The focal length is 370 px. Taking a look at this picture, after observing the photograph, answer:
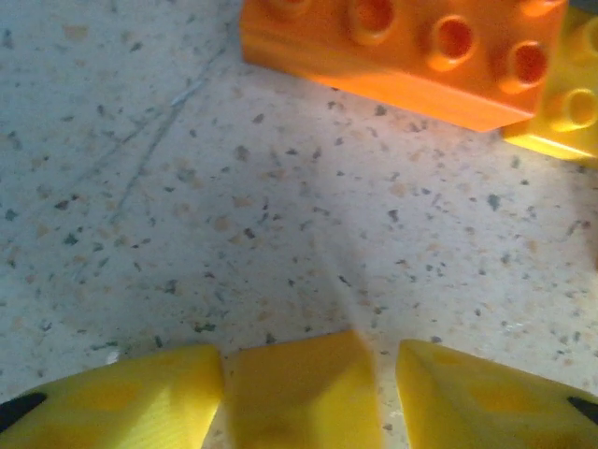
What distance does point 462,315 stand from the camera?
9.7cm

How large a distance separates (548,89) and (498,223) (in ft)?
0.111

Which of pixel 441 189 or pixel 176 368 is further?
pixel 441 189

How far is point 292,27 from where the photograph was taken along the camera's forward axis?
6.8 cm

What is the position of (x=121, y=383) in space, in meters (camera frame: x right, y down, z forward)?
(-0.034, 0.031, 0.070)

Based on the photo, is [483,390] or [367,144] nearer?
[483,390]

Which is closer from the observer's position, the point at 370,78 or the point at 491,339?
the point at 370,78

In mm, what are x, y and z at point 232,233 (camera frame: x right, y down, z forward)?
(-16, 2, 89)

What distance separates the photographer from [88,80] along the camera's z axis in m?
0.083

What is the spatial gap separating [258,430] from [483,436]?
4.3 cm

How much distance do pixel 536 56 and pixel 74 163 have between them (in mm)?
102

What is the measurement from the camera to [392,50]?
2.76 inches

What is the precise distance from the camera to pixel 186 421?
7.3cm

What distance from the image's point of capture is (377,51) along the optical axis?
7.0 centimetres

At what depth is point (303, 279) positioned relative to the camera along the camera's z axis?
92 mm

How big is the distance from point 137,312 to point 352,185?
0.061 m

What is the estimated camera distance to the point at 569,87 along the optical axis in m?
0.085

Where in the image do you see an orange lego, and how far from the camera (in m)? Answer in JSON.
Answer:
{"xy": [402, 56], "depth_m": 0.070}
